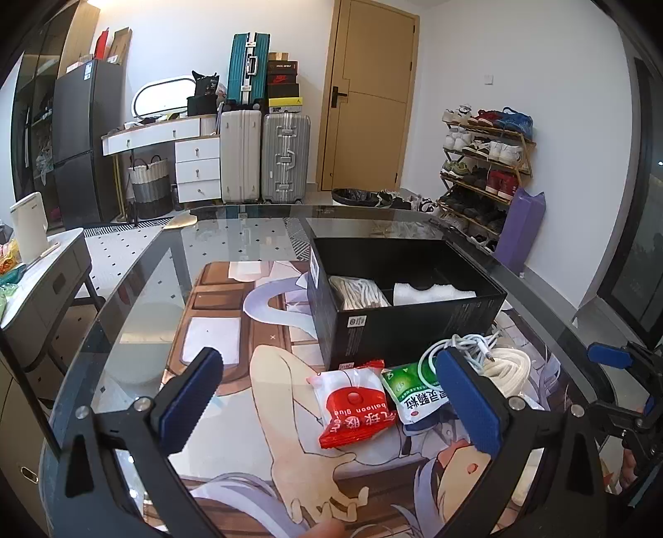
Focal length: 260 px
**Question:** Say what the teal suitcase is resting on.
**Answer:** the upright grey suitcases

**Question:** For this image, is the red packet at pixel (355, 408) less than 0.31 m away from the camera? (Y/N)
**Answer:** Y

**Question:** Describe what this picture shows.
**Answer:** Two dark gripper arms with blue pads reach over a glass table holding an open black box, small packets and a white cable, in a room with suitcases and a shoe rack near a wooden door.

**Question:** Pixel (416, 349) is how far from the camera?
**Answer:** roughly 0.206 m

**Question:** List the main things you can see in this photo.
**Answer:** A glass table with a printed mat, a black box, red and green packets and a coiled white cable, with suitcases, a desk, a fridge, a shoe rack and a door behind.

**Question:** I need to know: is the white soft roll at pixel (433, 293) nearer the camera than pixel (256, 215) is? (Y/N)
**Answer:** Y

